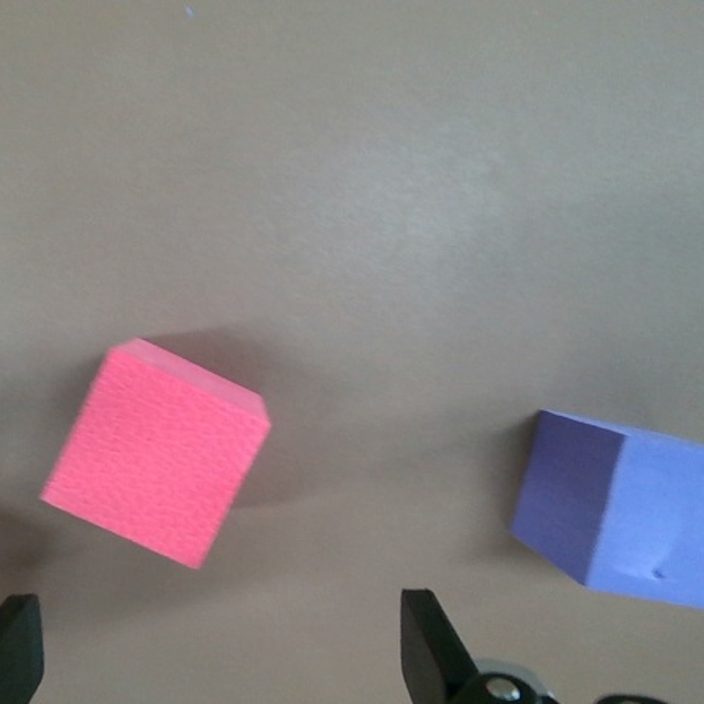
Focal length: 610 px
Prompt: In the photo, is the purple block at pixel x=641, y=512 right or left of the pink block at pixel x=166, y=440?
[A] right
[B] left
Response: A

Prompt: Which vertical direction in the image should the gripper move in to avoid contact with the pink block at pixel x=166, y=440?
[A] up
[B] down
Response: B

